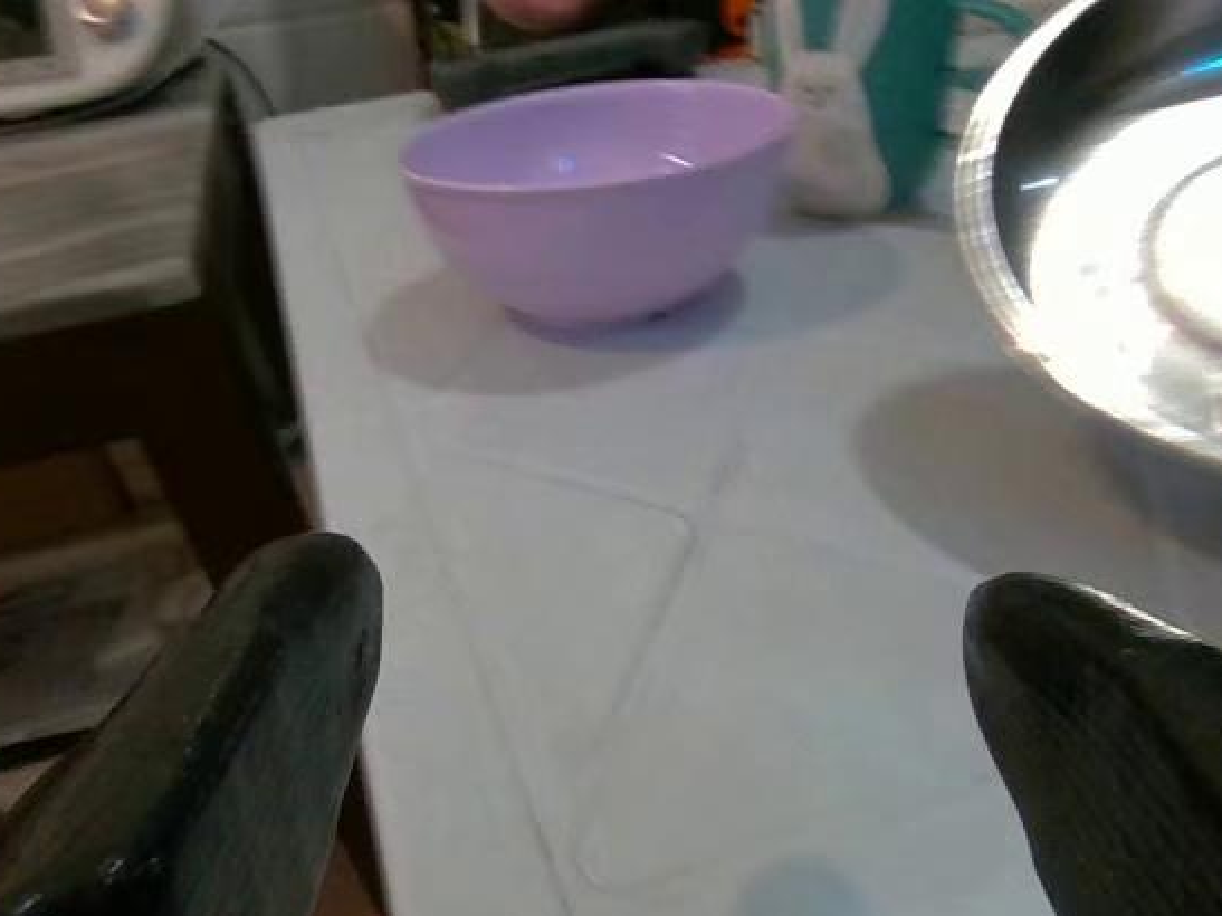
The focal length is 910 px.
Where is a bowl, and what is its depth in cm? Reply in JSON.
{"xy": [599, 202], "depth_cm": 27.7}
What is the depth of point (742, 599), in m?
0.217
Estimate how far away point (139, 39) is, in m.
0.714
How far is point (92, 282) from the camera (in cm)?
43.9
